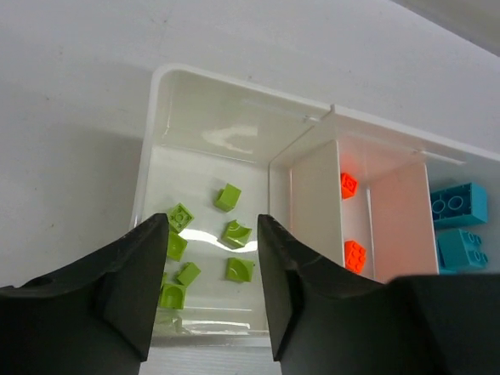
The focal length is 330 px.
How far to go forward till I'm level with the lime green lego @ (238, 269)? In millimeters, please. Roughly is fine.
27 millimeters

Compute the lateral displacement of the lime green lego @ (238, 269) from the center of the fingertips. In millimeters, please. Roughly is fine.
right: 12 millimeters

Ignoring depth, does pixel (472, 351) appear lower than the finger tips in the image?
yes

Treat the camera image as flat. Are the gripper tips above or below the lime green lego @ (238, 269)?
above

